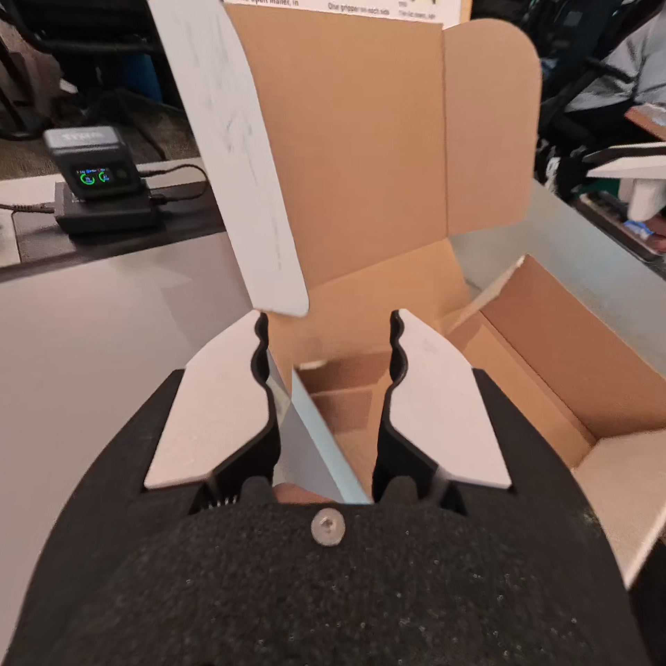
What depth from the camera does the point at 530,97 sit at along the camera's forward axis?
314 mm

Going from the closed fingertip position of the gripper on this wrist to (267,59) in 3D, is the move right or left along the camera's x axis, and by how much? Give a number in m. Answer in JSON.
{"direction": "left", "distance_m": 0.053}

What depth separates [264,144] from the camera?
17.3 centimetres

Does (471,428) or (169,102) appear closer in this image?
(471,428)

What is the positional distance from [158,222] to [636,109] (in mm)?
1891

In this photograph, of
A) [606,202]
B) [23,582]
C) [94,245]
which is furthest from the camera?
[606,202]

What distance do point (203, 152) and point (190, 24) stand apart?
0.232ft

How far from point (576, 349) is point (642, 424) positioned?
0.313ft

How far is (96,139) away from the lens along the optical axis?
317 millimetres

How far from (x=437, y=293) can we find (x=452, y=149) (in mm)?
185

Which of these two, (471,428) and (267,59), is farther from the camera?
(267,59)

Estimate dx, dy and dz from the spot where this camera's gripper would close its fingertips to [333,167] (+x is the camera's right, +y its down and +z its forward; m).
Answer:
(0.002, -0.163, 0.150)

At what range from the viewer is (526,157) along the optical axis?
1.113ft

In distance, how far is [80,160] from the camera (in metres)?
0.311

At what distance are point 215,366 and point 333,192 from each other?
267mm

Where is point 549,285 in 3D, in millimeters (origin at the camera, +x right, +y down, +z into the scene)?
(254, -55, 327)

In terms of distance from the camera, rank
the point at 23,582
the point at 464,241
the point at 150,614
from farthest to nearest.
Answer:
1. the point at 464,241
2. the point at 23,582
3. the point at 150,614

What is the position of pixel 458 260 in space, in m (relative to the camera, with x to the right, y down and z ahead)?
(0.210, -0.122, 0.468)

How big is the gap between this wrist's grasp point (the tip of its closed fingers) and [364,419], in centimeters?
19.4

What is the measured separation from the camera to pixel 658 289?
0.531 m

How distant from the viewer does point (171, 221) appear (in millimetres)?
391

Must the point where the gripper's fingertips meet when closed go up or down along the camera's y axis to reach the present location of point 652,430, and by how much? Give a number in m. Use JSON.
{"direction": "down", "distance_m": 0.113}

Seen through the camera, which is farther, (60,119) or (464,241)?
(60,119)

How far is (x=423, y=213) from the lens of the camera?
375mm

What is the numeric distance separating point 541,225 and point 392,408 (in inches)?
26.87

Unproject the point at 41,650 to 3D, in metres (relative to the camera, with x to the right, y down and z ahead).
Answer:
(-0.041, 0.045, 0.040)

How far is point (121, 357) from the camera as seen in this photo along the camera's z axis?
28.9 cm
